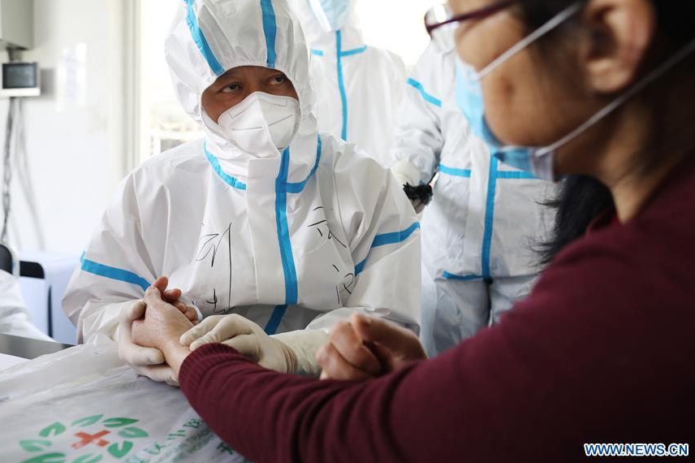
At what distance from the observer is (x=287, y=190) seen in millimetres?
1300

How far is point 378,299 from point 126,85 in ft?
8.14

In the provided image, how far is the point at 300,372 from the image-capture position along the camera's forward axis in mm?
998

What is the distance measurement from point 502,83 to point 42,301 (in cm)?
244

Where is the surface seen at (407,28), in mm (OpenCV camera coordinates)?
(307, -1047, 2904)

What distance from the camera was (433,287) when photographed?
1.95 m

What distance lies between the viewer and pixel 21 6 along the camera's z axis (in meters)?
3.01

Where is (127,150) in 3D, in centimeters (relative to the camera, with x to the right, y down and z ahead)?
(-123, -45, 316)

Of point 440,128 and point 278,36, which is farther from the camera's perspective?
point 440,128

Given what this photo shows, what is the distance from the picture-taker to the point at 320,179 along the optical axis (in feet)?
4.46

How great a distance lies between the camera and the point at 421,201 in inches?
69.8

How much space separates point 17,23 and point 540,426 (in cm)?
344

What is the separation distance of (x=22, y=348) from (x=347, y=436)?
84 centimetres

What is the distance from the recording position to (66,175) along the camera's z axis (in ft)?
10.3

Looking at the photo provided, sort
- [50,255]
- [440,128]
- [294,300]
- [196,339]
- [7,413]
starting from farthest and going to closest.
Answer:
[50,255], [440,128], [294,300], [196,339], [7,413]

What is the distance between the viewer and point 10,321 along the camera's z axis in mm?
1763

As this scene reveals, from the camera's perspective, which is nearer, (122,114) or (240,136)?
(240,136)

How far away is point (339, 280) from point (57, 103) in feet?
8.43

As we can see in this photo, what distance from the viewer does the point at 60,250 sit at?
3.21 meters

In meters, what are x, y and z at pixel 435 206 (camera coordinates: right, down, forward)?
(0.31, -0.09, 1.96)

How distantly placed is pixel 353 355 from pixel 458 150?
1.29m

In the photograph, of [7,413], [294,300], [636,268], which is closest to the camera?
[636,268]

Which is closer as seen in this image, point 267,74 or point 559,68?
point 559,68
